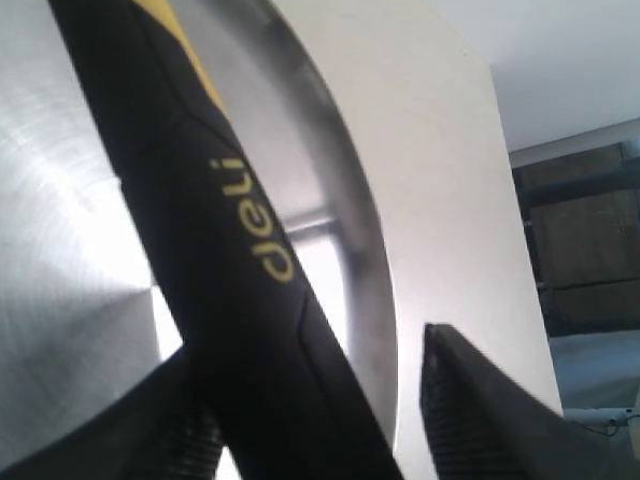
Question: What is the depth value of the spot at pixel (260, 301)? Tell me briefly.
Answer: Estimated at 3.2 inches.

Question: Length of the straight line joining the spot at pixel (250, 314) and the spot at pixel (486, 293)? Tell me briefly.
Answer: Approximately 15.7 inches.

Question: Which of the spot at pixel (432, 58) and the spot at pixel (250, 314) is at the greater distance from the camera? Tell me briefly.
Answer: The spot at pixel (432, 58) is the more distant one.

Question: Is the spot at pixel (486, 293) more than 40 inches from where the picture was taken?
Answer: no

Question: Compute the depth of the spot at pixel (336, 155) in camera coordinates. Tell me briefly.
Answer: Maybe 9.5 inches.

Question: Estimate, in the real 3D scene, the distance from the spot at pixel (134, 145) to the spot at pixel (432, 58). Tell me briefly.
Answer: 16.2 inches

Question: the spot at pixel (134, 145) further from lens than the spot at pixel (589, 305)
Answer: no

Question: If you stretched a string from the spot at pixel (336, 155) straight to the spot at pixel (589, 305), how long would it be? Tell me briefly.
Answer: About 140.1 inches.

